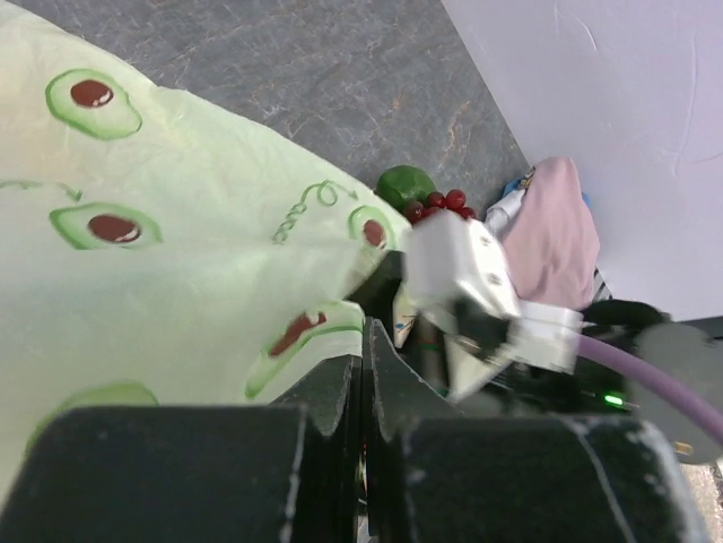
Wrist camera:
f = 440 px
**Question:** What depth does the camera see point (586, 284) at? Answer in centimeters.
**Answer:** 68.0 cm

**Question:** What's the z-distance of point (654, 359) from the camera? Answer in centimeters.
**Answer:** 17.5 cm

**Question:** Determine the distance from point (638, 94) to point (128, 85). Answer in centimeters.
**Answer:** 72.5 cm

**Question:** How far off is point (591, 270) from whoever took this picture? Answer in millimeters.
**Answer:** 698 mm

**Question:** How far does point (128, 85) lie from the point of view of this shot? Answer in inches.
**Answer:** 11.1 in

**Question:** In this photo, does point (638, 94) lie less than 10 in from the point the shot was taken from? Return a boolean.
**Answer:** False

